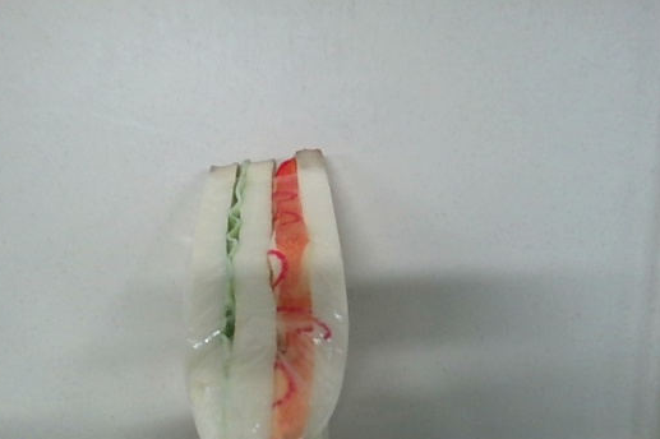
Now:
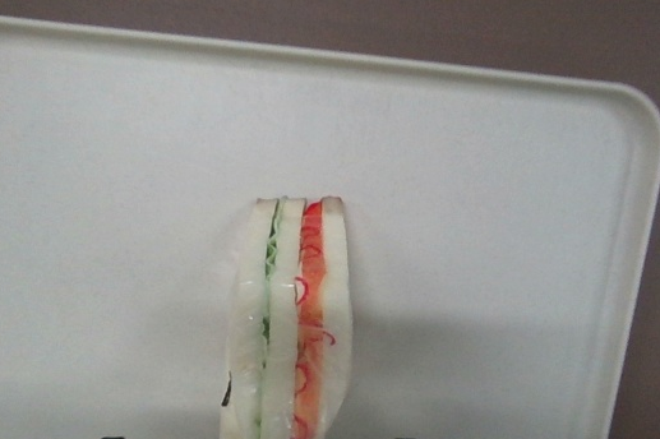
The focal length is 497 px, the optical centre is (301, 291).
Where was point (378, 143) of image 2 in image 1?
[346, 55]
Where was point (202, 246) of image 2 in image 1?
[143, 222]
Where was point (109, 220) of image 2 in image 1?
[21, 204]
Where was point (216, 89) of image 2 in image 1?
[127, 15]
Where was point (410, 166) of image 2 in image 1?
[392, 79]
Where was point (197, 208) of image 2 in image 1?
[129, 174]
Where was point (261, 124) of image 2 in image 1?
[192, 52]
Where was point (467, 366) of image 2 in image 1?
[499, 326]
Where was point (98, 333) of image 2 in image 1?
[35, 348]
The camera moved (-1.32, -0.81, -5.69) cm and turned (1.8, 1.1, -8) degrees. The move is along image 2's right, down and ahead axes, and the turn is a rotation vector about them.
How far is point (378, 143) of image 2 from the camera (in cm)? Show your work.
Same point in image 1: (346, 55)
Lens distortion: small
Corrected for the turn = (346, 55) rotated by (-1.8, -1.1, 8) degrees = (367, 82)
Disparity in y = 82 − 143 = -61 px
Pixels from centre = 82 − 291 = -209 px
Depth = (focal length × move down − pixels from centre × move ahead) / disparity = (497 × (-0.81) − (-209) × (-5.69)) / (-61) = (-402.57 − 1189.21) / (-61) = -1591.78 / (-61) = 26.1 cm
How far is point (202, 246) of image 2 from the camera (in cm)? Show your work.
Same point in image 1: (143, 222)
Lens distortion: small
Corrected for the turn = (143, 222) rotated by (-1.8, -1.1, 8) degrees = (143, 215)
Disparity in x = 143 − 202 = -59 px
Pixels from centre = 143 − 301 = -158 px
Depth = (focal length × move right − pixels from centre × move ahead) / disparity = (497 × (-1.32) − (-158) × (-5.69)) / (-59) = (-656.04 − 899.02) / (-59) = -1555.06 / (-59) = 26.4 cm
